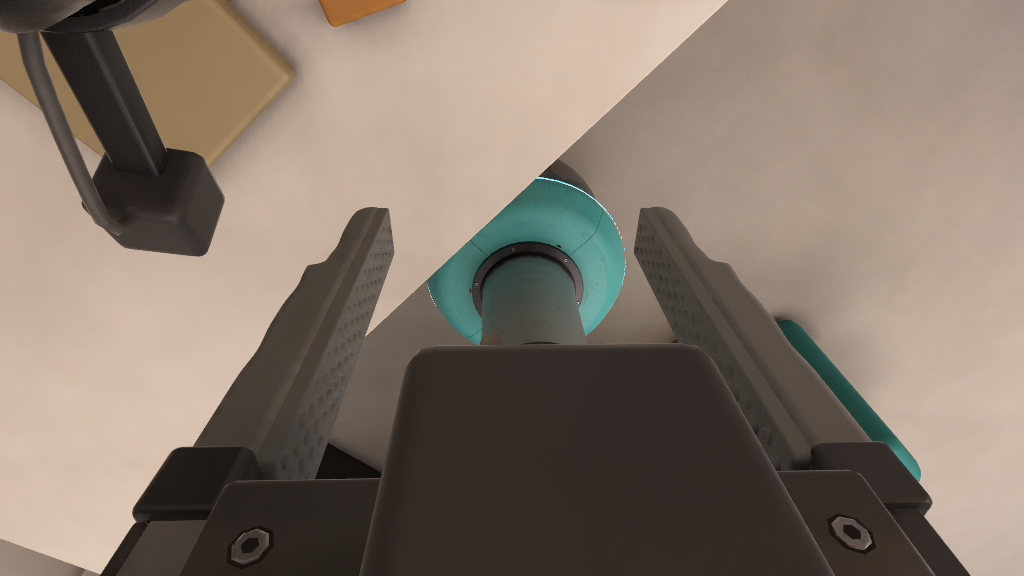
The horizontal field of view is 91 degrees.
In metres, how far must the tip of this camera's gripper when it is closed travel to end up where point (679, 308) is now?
0.062

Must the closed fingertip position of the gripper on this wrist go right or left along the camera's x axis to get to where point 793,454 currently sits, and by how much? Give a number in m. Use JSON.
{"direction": "right", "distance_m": 0.044}

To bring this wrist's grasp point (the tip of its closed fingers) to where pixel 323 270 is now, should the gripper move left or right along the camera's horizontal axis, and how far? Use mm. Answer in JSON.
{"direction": "left", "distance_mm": 48}

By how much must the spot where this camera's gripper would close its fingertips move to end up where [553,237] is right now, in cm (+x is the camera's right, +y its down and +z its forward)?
(6.7, -6.4, 65.8)

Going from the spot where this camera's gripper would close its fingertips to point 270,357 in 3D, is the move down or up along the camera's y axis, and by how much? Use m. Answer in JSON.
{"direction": "down", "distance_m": 0.033}

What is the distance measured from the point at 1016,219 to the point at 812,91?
70.3 cm

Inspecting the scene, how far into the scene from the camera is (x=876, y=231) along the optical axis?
1.288 m

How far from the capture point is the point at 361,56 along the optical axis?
0.380 m

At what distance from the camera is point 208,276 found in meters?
0.476

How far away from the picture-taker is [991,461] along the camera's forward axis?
1.796 m

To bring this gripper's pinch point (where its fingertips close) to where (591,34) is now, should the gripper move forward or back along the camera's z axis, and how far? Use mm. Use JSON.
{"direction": "forward", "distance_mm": 209}

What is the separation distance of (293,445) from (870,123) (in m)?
1.412

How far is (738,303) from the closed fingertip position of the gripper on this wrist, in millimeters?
76

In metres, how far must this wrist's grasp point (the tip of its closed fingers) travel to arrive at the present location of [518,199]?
0.652

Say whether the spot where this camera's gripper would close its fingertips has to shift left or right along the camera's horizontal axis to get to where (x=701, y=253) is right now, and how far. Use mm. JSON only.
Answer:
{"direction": "right", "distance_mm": 50}

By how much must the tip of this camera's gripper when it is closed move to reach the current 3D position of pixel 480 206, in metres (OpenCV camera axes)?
(-0.029, -0.053, 0.280)

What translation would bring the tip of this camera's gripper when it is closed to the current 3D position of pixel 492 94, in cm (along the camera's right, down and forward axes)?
(-1.6, -13.4, 23.0)

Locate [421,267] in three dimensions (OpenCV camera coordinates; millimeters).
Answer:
(-86, -19, 478)

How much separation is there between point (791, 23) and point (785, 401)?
1.210m

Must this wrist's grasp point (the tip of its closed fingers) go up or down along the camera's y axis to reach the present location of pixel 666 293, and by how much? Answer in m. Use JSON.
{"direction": "down", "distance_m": 0.021}
